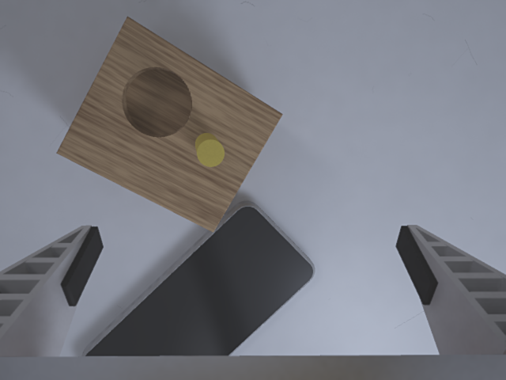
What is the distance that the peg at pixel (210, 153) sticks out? 1.2 inches
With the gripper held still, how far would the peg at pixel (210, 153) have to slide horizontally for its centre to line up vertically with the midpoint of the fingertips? 0.7 inches
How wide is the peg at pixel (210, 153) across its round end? 0.4 inches
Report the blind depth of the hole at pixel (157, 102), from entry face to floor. 0.5 inches
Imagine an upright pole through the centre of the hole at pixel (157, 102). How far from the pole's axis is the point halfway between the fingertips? 1.9 inches
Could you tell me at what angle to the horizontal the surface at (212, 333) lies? 0°
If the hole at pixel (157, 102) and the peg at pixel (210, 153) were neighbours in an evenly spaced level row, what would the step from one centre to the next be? 1.2 inches
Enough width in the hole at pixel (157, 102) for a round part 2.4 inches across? No
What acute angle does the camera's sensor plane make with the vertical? 74°
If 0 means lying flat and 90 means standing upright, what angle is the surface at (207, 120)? 0°
